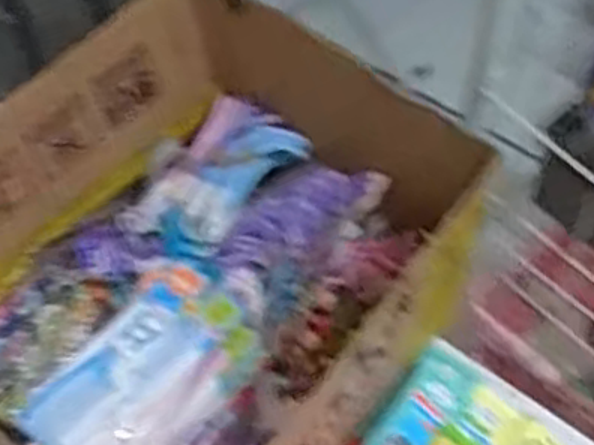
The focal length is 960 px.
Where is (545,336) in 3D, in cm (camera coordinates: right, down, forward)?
(30.9, 14.2, 118.0)

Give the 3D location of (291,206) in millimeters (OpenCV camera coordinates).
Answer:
(-4, -13, 798)

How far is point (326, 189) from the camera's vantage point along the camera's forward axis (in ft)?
2.611

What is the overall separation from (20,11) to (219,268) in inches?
40.07

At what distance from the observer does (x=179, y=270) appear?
2.656 feet

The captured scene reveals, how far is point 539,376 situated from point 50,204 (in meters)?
0.610

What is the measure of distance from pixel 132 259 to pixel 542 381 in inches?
21.27

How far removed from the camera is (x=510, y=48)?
825 mm

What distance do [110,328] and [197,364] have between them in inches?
3.02

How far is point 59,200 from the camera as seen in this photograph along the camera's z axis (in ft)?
2.628

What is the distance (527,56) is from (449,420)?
318mm

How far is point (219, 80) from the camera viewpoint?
834mm

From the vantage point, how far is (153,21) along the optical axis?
0.773 metres

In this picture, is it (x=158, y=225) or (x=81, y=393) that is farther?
(x=158, y=225)

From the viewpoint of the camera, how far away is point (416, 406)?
798mm

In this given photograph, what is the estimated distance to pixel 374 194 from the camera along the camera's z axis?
0.795 m

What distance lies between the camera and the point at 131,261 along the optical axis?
0.810 meters

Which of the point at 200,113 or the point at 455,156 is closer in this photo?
the point at 455,156

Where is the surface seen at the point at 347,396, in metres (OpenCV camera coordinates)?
(0.037, 0.126, 0.687)

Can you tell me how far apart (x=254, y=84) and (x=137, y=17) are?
119mm
